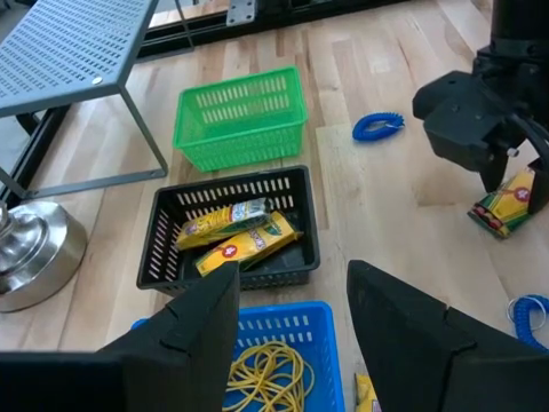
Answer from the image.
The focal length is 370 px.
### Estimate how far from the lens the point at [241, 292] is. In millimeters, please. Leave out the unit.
344

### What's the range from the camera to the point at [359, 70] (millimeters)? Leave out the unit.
527

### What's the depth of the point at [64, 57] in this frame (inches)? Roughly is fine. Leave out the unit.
17

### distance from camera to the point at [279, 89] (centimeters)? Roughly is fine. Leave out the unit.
48

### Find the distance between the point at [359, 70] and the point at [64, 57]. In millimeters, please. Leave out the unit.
380

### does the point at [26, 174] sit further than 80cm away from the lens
no

